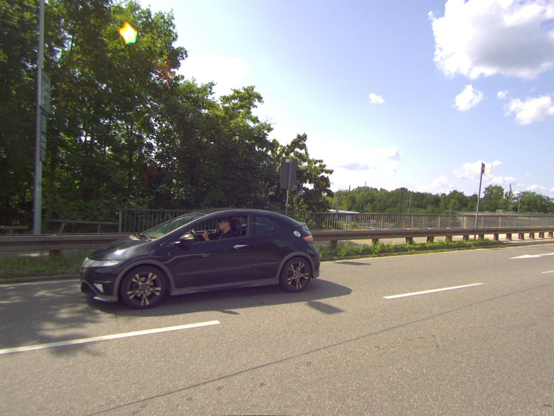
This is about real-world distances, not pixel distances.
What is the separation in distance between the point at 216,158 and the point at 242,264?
7541mm

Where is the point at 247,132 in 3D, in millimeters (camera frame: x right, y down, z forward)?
(-1139, -2786, 13127)

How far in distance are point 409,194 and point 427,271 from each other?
4516 cm

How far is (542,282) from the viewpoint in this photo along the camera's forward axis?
297 inches

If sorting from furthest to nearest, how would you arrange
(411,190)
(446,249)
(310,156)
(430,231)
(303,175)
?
(411,190), (310,156), (303,175), (430,231), (446,249)

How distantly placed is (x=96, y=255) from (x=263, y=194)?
1168 centimetres

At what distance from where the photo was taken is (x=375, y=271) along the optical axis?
8.16m

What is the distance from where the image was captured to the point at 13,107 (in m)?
10.3

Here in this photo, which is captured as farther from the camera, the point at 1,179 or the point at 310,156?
the point at 310,156

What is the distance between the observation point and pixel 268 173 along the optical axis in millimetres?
13765

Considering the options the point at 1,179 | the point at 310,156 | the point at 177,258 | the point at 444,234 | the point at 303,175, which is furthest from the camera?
the point at 310,156

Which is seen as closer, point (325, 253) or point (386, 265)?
point (325, 253)

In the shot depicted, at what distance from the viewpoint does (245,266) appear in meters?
5.59

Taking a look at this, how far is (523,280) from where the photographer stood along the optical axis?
25.4 feet

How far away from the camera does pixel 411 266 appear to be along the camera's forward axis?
898 centimetres

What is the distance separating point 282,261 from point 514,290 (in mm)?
4518

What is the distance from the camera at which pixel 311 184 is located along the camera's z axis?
17160mm

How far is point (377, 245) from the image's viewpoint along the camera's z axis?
39.4 ft

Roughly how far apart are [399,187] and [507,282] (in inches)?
1105

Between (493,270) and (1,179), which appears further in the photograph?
(1,179)

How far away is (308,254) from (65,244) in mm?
5193

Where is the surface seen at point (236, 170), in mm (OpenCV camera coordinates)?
(-1586, -1406, 13074)

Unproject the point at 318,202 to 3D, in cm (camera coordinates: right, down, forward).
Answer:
(207, -28, 1763)
